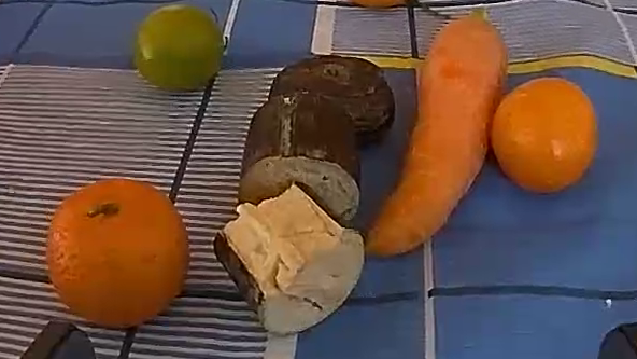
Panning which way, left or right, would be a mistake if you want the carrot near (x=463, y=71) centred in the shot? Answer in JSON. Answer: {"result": "left"}
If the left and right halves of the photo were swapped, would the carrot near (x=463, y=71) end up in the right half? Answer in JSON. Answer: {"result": "no"}
